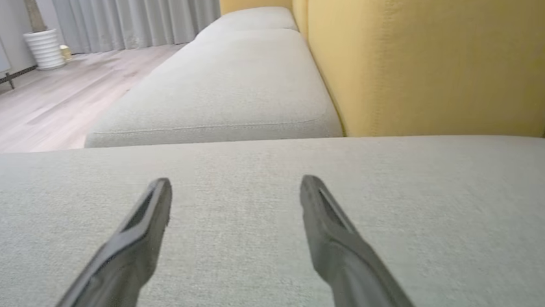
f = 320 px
Which lies at a shorter distance from the camera: point (74, 185) or point (19, 21)? Reply in plain English.
Answer: Point (74, 185), it seems.
How far is point (535, 104) from where the picture was taken? In meters, please. Reply in plain English.
Answer: 0.560 meters.
Determine the distance from point (74, 185) to point (19, 21). In meters, please. Reply in plain English.
Answer: 3.702 meters or so.
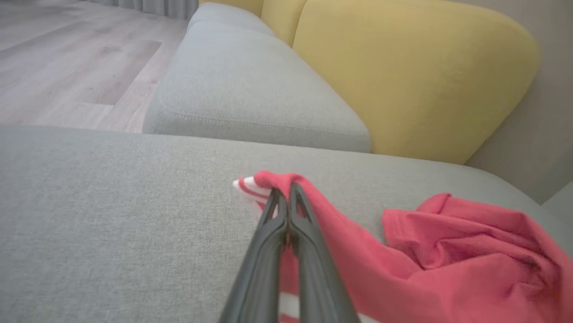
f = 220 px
Which lies at a shorter distance from the camera: point (220, 24) or the yellow backrest at (416, 72)? Reply in plain English.
Answer: The yellow backrest at (416, 72), it seems.
How far is point (220, 179) from where the picture was taken? In meters, please. Reply in plain English.
Answer: 0.252 meters.
Determine the distance from point (220, 24) to point (220, 179). In meters, please. Reply in plain English.
Answer: 1.247 meters or so.
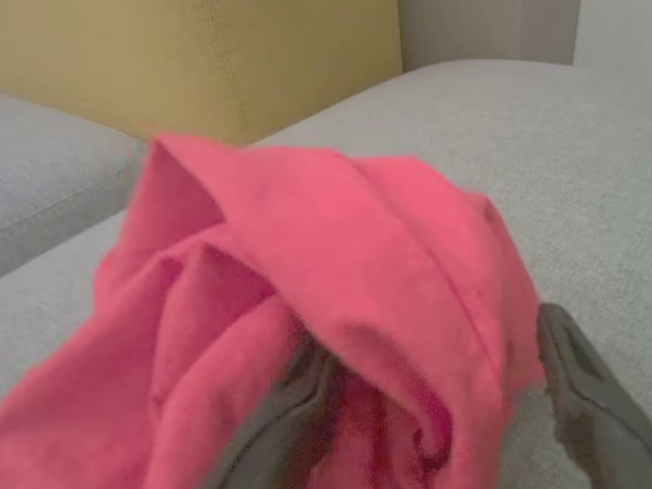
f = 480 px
Which lies at a shorter distance from the camera: point (521, 458) or point (228, 116)? Reply in plain English.
Answer: Point (521, 458), it seems.
How far is point (646, 443) from where the picture was taken? In meters, please. Reply in plain English.
Answer: 0.059 meters.
Determine the distance from point (228, 116) to point (521, 458). In meters, please. Reply in plain English.
Answer: 0.472 meters or so.
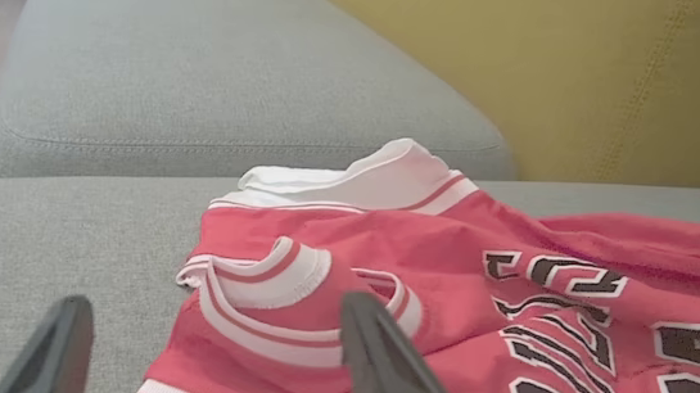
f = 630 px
Which lies at a shorter distance from the camera: point (70, 49) or the jersey at (545, 374)? Reply in plain English.
Answer: The jersey at (545, 374), it seems.
How far is point (500, 103) from where the picture was taken? In meters, please. Reply in plain English.
Answer: 0.835 meters.
Determine the distance from point (424, 383) to the jersey at (545, 374). In meters, please. Reply in plain English.
Answer: 0.189 meters or so.
